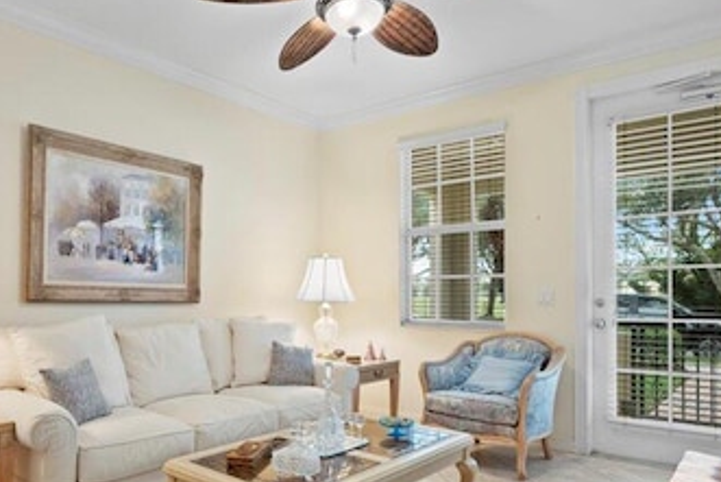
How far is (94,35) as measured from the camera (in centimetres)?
337

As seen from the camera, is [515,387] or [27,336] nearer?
[27,336]

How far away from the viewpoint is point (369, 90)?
4.54 meters

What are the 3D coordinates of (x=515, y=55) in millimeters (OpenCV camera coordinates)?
(985, -1193, 4030)

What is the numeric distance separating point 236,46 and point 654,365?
334cm

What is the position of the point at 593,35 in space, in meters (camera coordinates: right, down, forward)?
(1.38, -1.22, 3.79)

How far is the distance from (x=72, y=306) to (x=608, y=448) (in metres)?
3.58

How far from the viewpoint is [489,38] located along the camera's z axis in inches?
147

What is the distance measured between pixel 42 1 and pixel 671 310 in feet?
13.5

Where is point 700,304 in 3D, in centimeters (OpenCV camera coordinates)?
(204, 41, 370)

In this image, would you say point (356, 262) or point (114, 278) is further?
point (356, 262)

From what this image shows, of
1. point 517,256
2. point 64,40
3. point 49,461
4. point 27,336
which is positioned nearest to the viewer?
point 49,461

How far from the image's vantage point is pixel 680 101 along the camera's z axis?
384 centimetres

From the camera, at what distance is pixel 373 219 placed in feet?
16.1

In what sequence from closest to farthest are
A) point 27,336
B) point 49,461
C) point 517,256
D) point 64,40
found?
point 49,461 → point 27,336 → point 64,40 → point 517,256

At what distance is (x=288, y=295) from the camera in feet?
15.5

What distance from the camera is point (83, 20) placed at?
3224mm

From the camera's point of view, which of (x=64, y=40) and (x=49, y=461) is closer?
(x=49, y=461)

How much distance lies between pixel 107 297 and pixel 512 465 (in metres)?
2.77

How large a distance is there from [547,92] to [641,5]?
0.86 metres

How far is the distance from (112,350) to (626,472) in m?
3.14

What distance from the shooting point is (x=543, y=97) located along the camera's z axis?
4222 millimetres

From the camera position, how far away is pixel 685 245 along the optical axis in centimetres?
377
